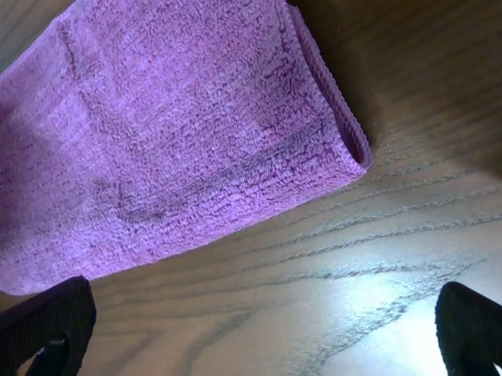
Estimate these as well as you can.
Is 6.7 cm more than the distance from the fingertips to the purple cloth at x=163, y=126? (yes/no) no
